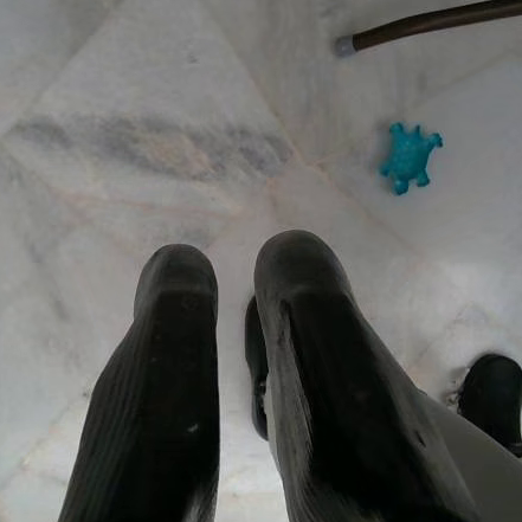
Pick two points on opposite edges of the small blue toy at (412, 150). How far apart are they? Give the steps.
Actual size ≈ 9.0 cm
Opposite edges: (401, 193), (419, 125)
Size in the image = √((419 - 401)² + (193 - 125)²) = 70 px
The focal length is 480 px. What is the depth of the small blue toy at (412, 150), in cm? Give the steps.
Depth = focal length × actual size / size in the image = 480 × 9.0 / 70 = 61.7 cm
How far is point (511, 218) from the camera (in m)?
0.632
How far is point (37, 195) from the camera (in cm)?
66.2
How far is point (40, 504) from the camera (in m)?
0.652
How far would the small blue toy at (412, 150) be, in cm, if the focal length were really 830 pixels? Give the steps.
Depth = focal length × actual size / size in the image = 830 × 9.0 / 70 = 106.7 cm
